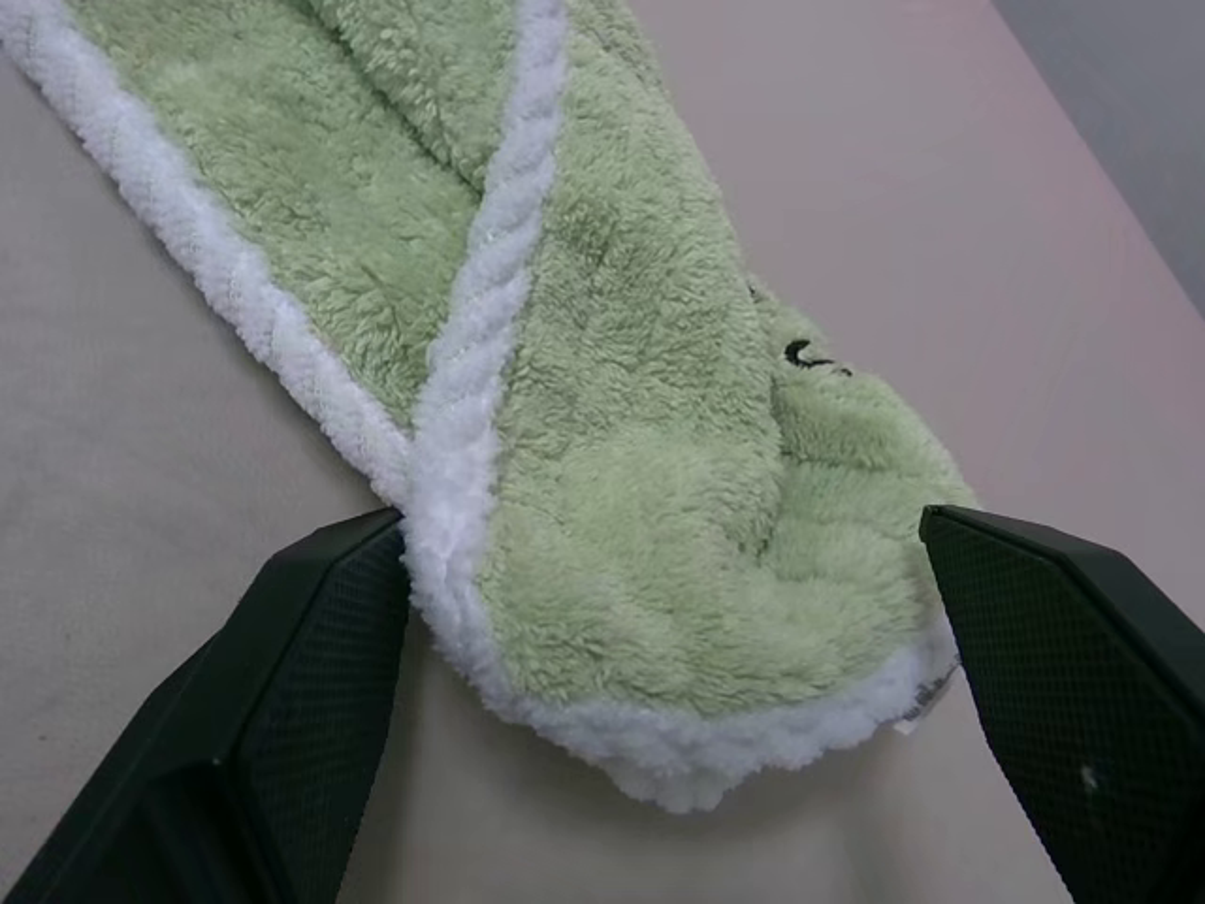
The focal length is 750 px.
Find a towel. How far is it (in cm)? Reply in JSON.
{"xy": [622, 451], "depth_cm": 10.3}
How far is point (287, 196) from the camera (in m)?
0.105
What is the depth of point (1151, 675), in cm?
6.1
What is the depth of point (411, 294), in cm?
10.6
